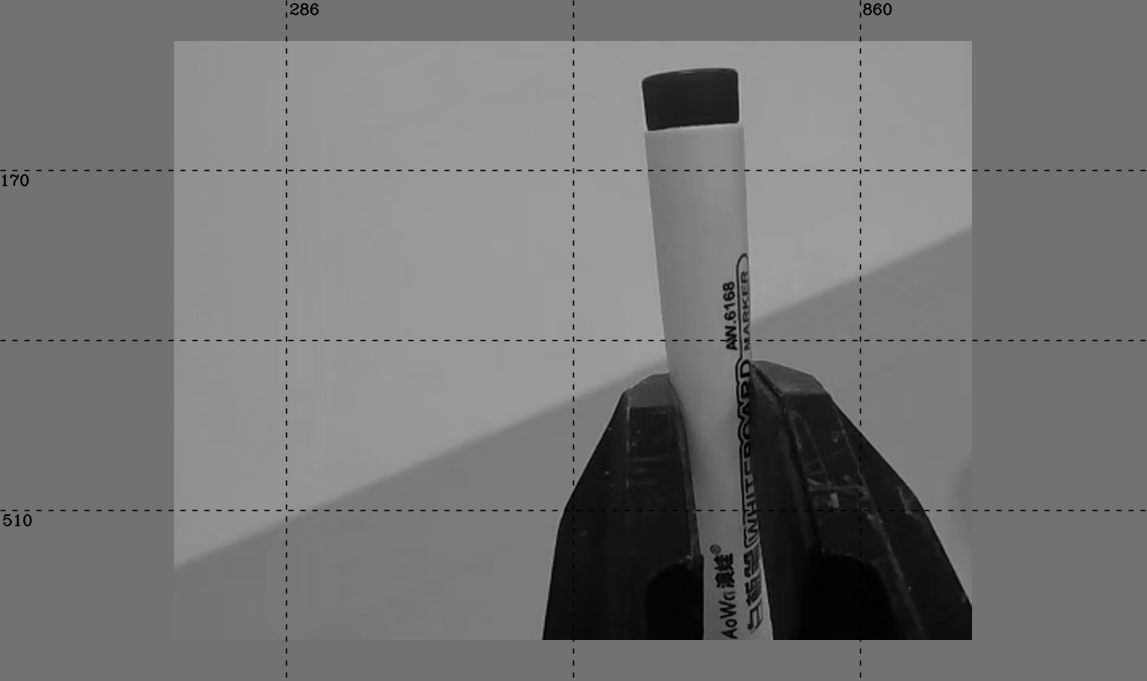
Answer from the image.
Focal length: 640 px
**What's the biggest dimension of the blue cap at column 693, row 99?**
1.3 centimetres

